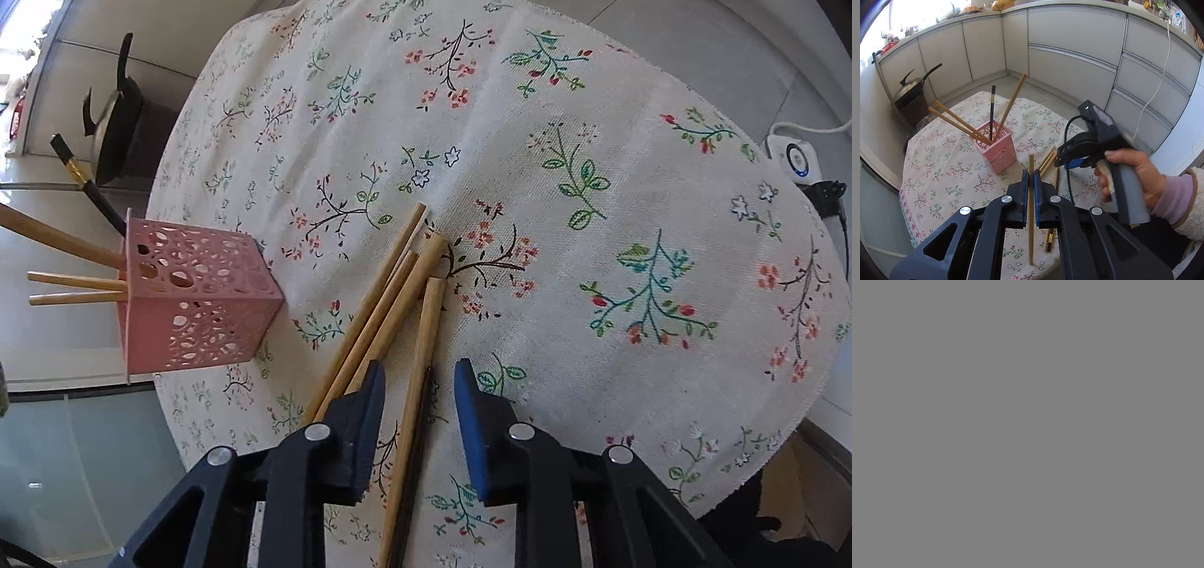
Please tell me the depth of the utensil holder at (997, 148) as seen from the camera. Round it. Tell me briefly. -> Roughly 26 cm.
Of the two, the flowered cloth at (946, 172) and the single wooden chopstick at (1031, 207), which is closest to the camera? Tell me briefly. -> Going with the single wooden chopstick.
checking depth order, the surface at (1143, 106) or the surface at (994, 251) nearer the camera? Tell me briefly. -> Going with the surface at (994, 251).
